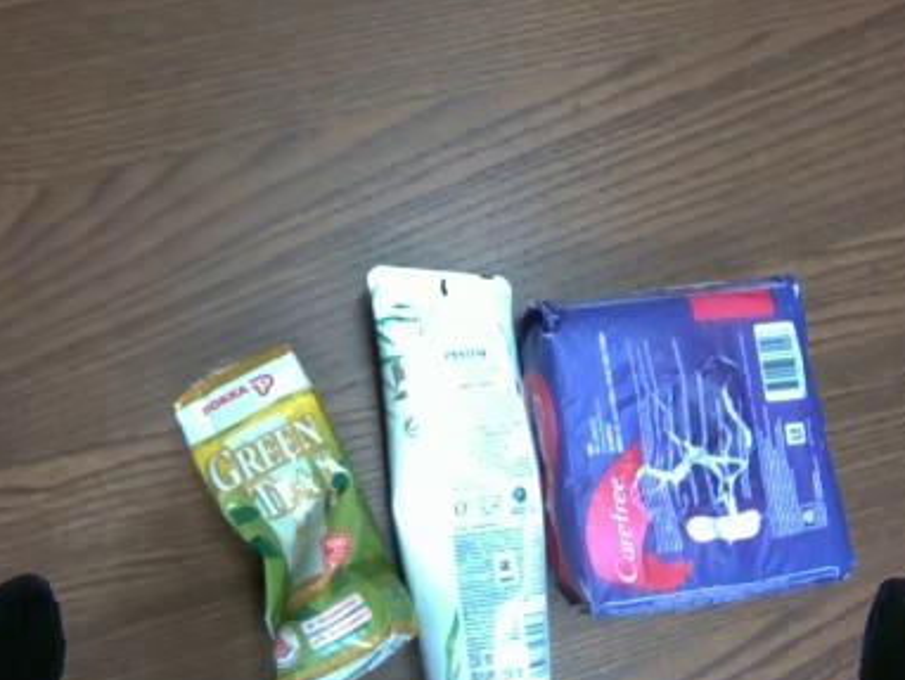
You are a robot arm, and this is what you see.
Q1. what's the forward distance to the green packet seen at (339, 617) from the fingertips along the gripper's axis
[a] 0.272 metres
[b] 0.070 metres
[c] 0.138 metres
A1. c

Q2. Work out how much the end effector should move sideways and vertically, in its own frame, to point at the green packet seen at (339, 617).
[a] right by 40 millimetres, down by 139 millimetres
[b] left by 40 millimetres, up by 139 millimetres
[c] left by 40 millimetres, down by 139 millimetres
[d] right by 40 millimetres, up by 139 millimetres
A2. c

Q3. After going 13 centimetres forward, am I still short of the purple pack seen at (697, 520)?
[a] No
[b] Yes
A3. b

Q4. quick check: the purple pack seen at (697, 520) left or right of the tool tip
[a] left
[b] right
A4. b

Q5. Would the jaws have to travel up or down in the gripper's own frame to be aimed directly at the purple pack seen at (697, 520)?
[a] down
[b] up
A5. a

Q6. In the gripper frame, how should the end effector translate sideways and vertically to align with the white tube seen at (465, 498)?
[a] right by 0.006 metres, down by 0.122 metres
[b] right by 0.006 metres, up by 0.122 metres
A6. a

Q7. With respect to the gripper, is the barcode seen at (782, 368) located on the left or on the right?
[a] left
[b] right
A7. b

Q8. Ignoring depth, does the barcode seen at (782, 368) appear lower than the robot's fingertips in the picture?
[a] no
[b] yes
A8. a

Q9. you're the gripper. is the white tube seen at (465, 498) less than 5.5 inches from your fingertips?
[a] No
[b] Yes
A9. a

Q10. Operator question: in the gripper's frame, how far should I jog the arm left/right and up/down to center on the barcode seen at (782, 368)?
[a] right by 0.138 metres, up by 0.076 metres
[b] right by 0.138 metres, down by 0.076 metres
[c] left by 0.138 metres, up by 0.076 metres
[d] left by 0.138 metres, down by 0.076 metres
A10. b

